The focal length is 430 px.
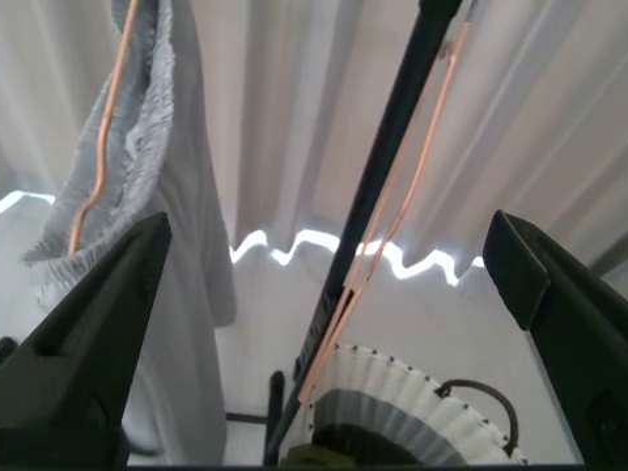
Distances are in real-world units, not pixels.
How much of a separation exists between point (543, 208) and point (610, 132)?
28.6cm

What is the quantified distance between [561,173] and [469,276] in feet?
1.528

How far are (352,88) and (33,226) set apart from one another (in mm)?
1083

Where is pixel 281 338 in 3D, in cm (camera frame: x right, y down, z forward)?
(-9.5, 29.7, 122.6)

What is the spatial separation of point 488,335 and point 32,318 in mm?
1354

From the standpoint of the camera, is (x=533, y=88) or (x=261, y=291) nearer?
(x=533, y=88)

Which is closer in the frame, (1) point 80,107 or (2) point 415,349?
(1) point 80,107

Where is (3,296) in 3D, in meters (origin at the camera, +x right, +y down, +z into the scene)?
(-0.880, 0.172, 1.150)

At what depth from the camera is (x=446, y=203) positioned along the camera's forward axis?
127.3 centimetres

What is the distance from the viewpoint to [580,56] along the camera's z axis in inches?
36.42

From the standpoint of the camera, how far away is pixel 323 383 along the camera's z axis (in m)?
0.839

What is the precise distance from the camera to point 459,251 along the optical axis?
1.440 m

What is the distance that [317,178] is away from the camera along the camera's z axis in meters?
1.226

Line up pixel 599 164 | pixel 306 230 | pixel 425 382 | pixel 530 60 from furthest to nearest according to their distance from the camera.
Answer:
pixel 306 230 > pixel 599 164 > pixel 530 60 > pixel 425 382

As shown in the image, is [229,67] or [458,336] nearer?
[229,67]

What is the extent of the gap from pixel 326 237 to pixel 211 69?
670mm

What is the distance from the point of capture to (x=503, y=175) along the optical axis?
3.914ft

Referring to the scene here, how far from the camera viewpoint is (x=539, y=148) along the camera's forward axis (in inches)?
43.64

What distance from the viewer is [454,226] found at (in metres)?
1.366

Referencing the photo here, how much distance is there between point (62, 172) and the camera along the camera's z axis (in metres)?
1.263

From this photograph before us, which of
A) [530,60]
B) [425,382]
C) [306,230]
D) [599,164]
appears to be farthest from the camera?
[306,230]

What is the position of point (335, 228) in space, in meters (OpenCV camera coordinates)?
(0.070, -0.025, 1.424)

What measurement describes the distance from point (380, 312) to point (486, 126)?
62.2cm
